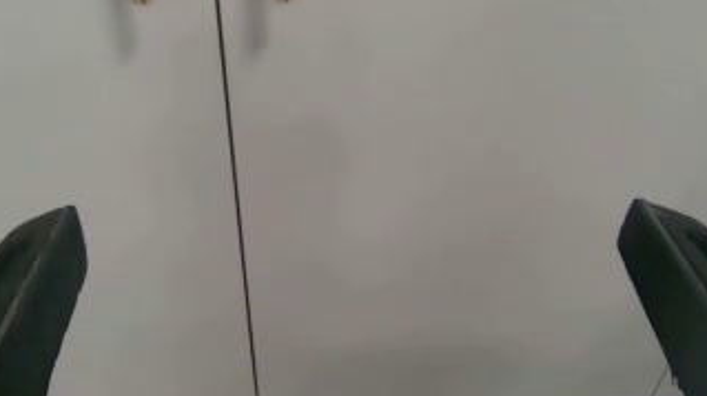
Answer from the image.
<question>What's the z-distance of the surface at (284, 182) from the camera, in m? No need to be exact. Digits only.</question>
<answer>0.50</answer>
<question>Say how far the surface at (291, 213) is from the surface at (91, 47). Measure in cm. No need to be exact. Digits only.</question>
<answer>17</answer>
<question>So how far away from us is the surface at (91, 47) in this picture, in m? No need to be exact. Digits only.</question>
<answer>0.42</answer>
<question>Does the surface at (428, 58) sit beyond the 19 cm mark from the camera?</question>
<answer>yep</answer>
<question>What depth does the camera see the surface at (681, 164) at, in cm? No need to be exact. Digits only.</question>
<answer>52</answer>
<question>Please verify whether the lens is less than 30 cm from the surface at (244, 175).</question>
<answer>nope</answer>
